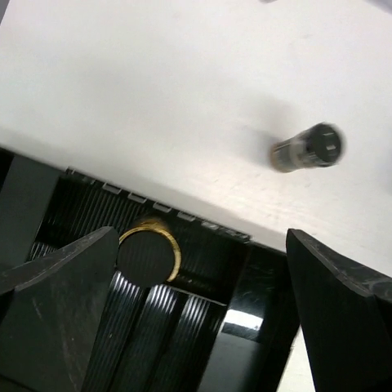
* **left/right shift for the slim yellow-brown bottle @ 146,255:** left: 1.5 in
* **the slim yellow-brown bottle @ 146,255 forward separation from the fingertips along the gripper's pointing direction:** 0.8 in
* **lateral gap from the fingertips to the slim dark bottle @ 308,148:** right: 3.8 in
